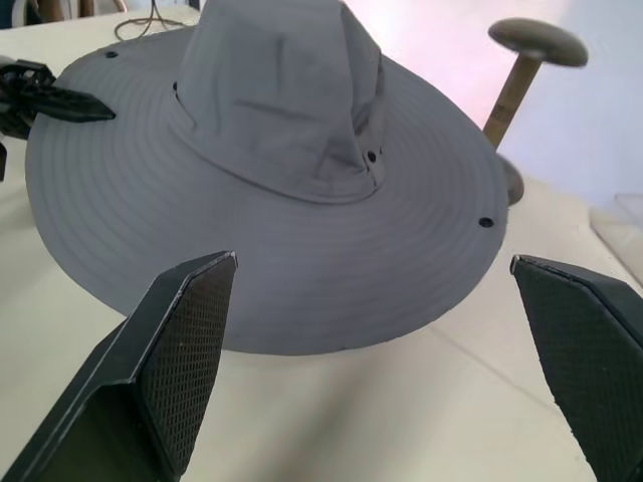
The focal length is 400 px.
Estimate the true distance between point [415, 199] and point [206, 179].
11.0 cm.
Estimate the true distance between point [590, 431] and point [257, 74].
17.4 cm.
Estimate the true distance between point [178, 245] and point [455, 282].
12.5 cm.
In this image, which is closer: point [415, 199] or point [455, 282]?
Point [455, 282].
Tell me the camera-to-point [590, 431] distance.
7.2 cm.
